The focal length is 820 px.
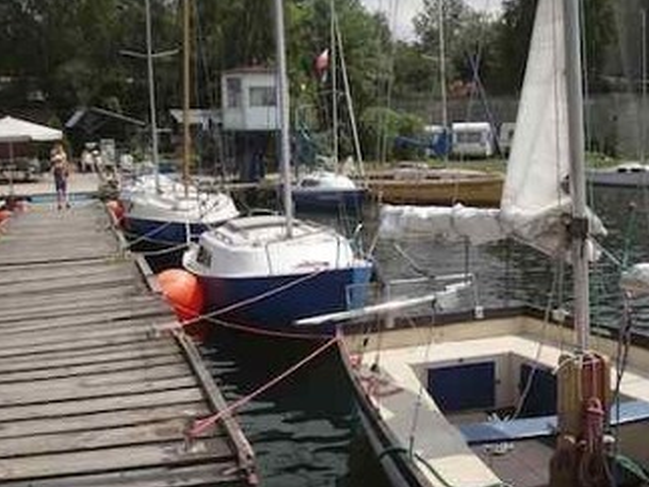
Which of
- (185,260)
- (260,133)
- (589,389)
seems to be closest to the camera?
(589,389)

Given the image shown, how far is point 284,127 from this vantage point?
14225mm

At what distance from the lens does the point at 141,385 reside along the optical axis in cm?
848

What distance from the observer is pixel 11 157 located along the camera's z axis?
42.3m

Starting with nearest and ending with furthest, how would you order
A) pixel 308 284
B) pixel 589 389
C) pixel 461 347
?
pixel 589 389 → pixel 461 347 → pixel 308 284

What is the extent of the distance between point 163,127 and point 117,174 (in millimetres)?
20105

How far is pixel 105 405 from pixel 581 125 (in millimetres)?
5021

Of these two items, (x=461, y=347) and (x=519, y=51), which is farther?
(x=519, y=51)

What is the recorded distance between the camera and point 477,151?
5084 cm

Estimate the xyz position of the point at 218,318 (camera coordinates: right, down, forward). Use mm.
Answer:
(-1794, 1294, 14225)

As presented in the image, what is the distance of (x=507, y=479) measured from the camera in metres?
6.52

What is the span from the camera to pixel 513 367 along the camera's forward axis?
8263 millimetres

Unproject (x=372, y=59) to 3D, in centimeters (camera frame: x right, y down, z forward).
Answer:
(325, -1193, 5275)

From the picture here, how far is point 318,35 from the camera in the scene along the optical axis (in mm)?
53070

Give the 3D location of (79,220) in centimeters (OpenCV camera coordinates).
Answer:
(-700, -67, 2415)

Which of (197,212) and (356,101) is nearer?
(197,212)

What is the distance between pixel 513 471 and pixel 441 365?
1.77m

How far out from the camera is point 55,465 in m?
6.39

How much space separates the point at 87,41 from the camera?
59.7 m

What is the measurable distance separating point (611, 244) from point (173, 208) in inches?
533

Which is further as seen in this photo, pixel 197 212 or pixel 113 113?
pixel 113 113

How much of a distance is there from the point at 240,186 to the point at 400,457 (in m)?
30.3

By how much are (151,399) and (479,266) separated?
16.3 metres
